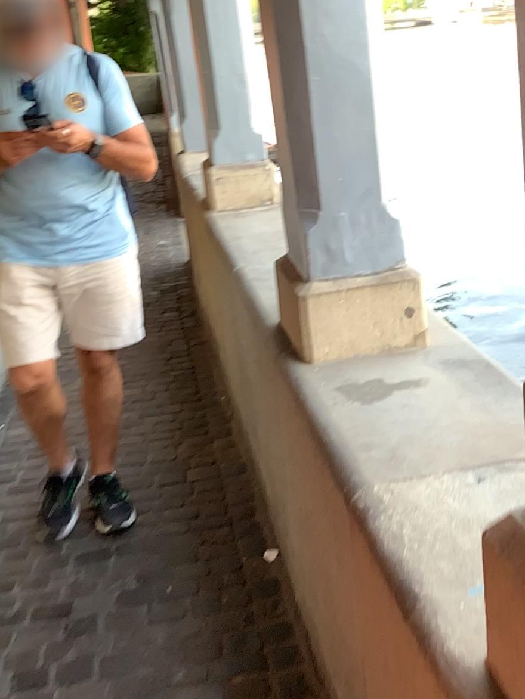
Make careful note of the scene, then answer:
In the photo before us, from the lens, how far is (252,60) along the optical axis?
3.64m

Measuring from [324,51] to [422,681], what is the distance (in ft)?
4.11

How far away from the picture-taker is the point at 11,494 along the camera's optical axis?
10.7ft

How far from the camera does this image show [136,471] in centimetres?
331

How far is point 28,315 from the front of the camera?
2.70 m

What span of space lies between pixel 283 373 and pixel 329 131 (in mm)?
532

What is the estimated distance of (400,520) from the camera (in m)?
1.43

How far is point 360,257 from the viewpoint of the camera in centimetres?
206

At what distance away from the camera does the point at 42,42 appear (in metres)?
2.60

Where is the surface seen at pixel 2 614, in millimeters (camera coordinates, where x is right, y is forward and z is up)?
(-672, 2582, -685)

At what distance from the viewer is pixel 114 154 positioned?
2.70m

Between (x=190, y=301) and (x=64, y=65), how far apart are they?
5.91 ft

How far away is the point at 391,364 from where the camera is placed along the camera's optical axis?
2.04 m

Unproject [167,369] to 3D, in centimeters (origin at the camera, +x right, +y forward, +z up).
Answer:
(-41, 421, -8)

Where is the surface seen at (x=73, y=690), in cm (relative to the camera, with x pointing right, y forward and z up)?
(-43, 226, -77)

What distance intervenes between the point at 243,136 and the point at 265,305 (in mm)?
1377
